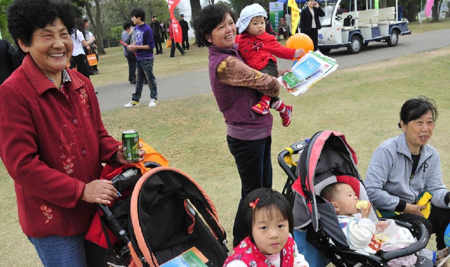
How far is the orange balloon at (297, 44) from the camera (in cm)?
346.1
